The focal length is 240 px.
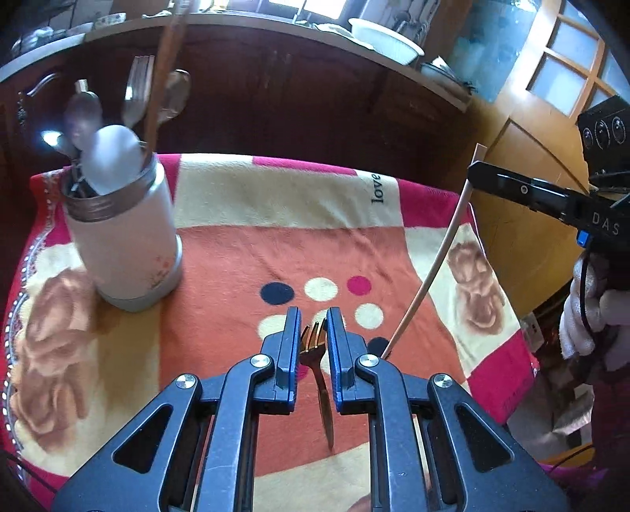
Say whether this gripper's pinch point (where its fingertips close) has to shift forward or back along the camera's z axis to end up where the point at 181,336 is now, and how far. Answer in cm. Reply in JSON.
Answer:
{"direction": "forward", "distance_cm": 5.9}

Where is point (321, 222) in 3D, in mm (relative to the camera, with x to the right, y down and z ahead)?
(13, -48, 325)

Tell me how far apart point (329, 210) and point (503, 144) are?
3.370ft

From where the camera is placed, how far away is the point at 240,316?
22.2 cm

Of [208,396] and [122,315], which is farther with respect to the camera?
[122,315]

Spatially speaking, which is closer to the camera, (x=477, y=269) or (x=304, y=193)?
(x=304, y=193)

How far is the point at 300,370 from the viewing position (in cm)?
20.6

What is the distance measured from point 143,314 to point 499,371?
0.48 m

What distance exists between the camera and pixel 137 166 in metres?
0.14

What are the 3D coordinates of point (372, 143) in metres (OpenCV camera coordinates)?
(0.278, -0.523, 1.004)

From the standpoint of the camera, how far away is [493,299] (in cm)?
35.8

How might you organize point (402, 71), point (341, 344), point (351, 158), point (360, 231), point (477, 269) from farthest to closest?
point (351, 158) → point (402, 71) → point (477, 269) → point (360, 231) → point (341, 344)

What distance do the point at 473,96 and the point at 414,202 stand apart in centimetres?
106.0

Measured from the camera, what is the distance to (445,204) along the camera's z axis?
0.44 meters

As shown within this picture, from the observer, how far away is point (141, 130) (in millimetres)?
143

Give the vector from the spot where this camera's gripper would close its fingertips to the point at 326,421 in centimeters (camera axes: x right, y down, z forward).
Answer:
(1.3, 10.8, 4.8)

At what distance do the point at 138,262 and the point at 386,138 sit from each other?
1108 mm

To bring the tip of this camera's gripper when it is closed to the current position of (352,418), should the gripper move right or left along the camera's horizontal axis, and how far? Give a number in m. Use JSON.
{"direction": "right", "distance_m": 0.038}

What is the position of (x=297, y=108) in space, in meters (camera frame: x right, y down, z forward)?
(-0.057, -0.586, 0.820)

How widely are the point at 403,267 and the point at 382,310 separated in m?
0.09

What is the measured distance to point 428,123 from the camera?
92.8cm

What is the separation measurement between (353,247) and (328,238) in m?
0.04

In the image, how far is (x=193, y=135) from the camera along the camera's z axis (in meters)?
0.81

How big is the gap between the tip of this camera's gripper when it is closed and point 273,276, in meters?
0.14

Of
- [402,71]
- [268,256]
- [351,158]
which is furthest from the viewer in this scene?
[351,158]

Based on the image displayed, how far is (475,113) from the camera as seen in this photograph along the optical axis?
83.8 centimetres

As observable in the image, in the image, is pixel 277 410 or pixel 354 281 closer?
pixel 277 410
